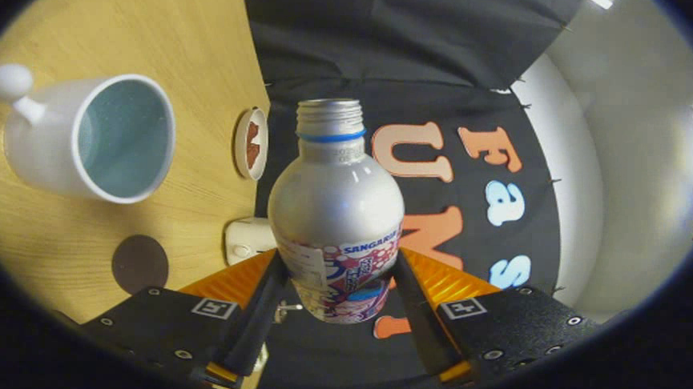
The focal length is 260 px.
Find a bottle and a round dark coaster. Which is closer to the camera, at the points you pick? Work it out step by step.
Bottle: pixel (336, 208), depth ≈ 9.9 cm
Round dark coaster: pixel (139, 256), depth ≈ 20.6 cm
Depths: 9.9 < 20.6
Answer: bottle
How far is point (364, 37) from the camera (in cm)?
77.0
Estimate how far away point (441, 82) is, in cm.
95.8
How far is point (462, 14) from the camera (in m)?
0.641
